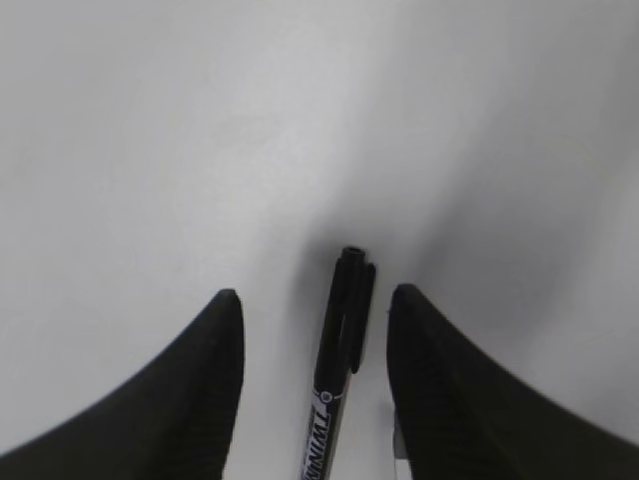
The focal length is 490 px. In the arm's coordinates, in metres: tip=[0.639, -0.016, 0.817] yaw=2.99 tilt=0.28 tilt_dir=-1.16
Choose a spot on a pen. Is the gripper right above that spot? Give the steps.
Pen: pixel (339, 350)
Where the gripper would land: (330, 281)
Offset right in the picture ~ 0.003 m
Offset up in the picture ~ -0.023 m
Picture right, in the arm's axes = (cos(yaw), sin(yaw)) = (cos(2.99), sin(2.99)) = (-0.989, 0.151)
Picture up, in the arm's axes = (-sin(yaw), cos(yaw)) = (-0.151, -0.989)
Move = offset right * picture right + offset up * picture up = 0.003 * (-0.989, 0.151) + (-0.023) * (-0.151, -0.989) = (0.001, 0.023) m
New position = tip + move = (0.639, -0.016) + (0.001, 0.023) = (0.640, 0.007) m
Length of the move = sqrt(0.001**2 + 0.023**2) = 0.023 m
Lined up (within 0.02 m)? 0.023 >= 0.02, so no
